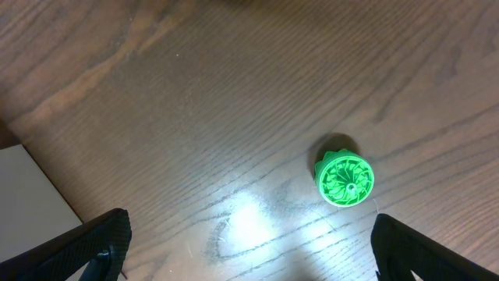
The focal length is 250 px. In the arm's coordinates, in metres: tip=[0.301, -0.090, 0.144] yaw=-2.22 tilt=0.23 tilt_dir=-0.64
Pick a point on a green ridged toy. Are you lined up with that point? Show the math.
Green ridged toy: pixel (344, 171)
Spot straight below the gripper: (248, 143)
Error right in the picture ≈ 0.087 m
Error up in the picture ≈ -0.020 m
Picture right, in the arm's axes = (cos(yaw), sin(yaw)) = (cos(-2.22), sin(-2.22)) = (-0.605, -0.797)
Picture up, in the arm's axes = (-sin(yaw), cos(yaw)) = (0.797, -0.605)
Move = error right × picture right + error up × picture up = 0.087 × (-0.605, -0.797) + (-0.020) × (0.797, -0.605) = (-0.069, -0.057) m
Target = tip + move = (0.301, -0.090) + (-0.069, -0.057) = (0.232, -0.147) m
Length of the move = √((-0.069)² + (-0.057)²) = 0.089 m
Lined up (within 0.02 m)? 0.089 ≥ 0.02, so no
